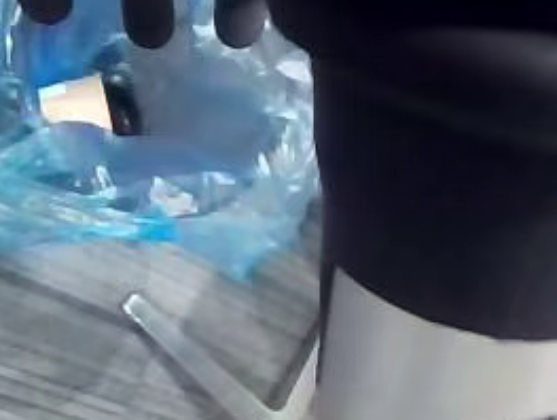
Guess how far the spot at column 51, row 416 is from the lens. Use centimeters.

64.0

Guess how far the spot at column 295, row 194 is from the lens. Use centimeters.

42.4

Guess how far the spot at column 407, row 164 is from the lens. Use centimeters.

6.3

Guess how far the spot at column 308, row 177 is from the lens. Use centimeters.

43.3

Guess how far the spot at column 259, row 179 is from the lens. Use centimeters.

43.2

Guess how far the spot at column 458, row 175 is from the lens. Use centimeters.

6.1

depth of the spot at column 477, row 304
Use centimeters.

6.9

